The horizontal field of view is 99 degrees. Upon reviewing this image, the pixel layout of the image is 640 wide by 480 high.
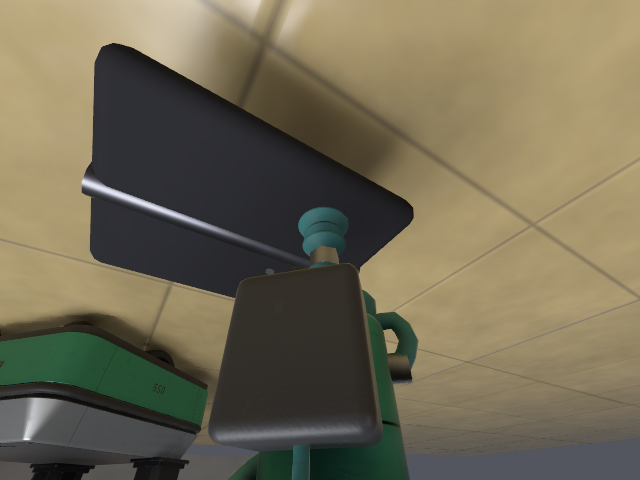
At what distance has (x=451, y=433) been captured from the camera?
7.318 ft

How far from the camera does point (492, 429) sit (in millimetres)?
2124

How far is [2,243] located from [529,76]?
831 mm

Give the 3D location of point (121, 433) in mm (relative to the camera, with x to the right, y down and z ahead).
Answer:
(-484, 472, 664)

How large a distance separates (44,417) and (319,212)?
75.3 centimetres

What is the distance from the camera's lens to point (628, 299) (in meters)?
0.671

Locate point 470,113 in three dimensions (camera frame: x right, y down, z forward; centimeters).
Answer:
(18.2, -15.3, 33.0)

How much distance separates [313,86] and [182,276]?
256 millimetres

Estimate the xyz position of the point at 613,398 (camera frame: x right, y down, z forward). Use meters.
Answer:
(1.558, 0.841, 1.444)

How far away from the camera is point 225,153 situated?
19.4 cm

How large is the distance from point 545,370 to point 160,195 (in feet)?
4.701

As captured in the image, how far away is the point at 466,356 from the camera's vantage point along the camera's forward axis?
3.073 feet

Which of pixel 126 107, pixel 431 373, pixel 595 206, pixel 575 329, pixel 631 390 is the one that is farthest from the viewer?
pixel 631 390

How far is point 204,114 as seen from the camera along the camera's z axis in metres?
0.176

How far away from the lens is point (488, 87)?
0.309 metres

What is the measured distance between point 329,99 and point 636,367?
5.203 ft

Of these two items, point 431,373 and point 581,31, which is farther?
point 431,373

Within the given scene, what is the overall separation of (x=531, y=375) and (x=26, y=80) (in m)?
1.612

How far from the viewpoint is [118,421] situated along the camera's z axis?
0.650 m

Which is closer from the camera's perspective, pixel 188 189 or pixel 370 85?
pixel 188 189

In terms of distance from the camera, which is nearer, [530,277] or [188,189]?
[188,189]

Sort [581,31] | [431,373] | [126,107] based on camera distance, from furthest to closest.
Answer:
[431,373] → [581,31] → [126,107]

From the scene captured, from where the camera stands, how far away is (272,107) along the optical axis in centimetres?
32.0
